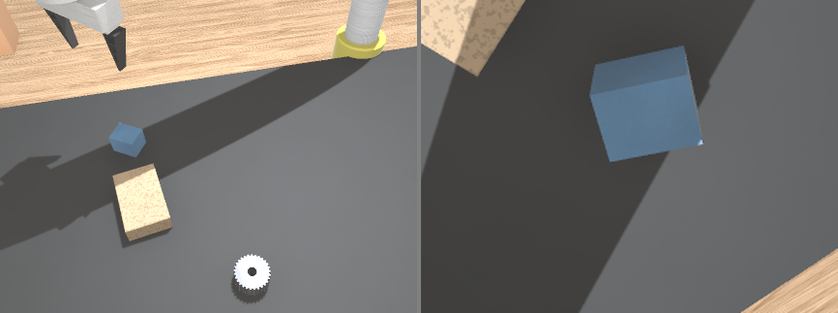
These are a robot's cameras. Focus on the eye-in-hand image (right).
Question: please estimate depth for the block at pixel (645, 105)
Roughly is fine.
Answer: Approx. 26 centimeters.

Question: Which is closer to the camera if you compare pixel (480, 251) and pixel (478, 103)?
Answer: Pixel (478, 103).

Question: distance from camera to pixel (806, 259)? Roughly is fine.
Answer: Approx. 34 centimeters.

Question: Who's farther from the camera here, pixel (515, 207) or pixel (804, 57)?
Answer: Pixel (515, 207).

Question: From this vantage point, how far off is pixel (497, 299)? Roughly is fine.
Answer: Approx. 36 centimeters.

